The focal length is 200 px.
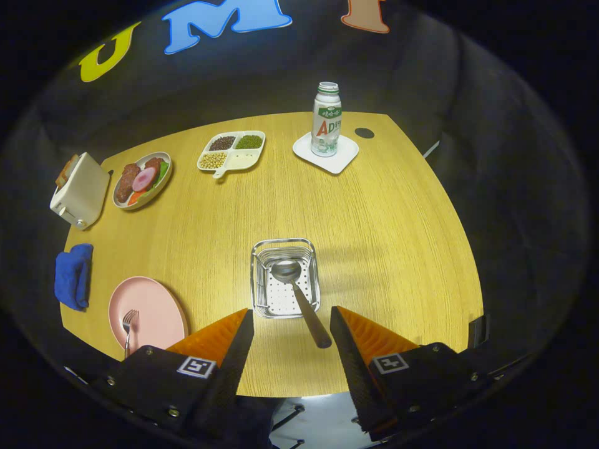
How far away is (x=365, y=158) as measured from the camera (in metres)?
0.439

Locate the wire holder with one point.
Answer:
(281, 298)

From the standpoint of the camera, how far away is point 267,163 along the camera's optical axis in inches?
16.84

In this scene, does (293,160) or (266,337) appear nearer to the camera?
(266,337)

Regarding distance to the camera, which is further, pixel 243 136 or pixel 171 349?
pixel 243 136

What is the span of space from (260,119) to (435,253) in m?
0.601

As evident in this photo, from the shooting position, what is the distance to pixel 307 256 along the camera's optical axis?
0.966 ft

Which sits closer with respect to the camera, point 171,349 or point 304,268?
point 171,349

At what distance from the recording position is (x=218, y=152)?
1.415 ft

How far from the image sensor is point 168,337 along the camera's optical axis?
9.08 inches

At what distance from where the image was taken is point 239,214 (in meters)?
0.361

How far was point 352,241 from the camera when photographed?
12.93 inches

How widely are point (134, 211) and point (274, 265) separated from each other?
1.286ft

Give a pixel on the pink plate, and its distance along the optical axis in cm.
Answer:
(162,306), 25.5 cm

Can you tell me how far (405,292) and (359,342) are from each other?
23.8 centimetres

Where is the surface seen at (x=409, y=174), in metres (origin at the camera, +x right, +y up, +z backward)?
(0.265, 0.137, -0.416)

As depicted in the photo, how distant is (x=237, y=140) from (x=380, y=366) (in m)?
0.542

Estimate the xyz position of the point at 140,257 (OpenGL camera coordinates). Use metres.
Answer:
(-0.323, -0.077, -0.309)

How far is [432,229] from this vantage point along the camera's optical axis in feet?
1.104

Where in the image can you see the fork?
(126,328)
